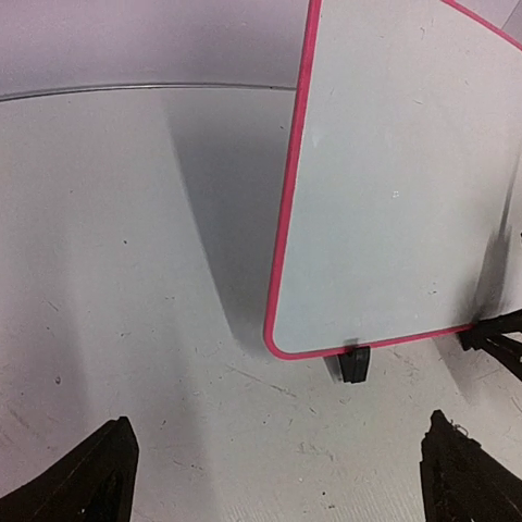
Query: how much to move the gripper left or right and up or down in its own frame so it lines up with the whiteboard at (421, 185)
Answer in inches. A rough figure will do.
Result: right 4 inches, up 1 inch
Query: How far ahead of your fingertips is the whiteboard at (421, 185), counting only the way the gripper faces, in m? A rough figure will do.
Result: ~0.19 meters
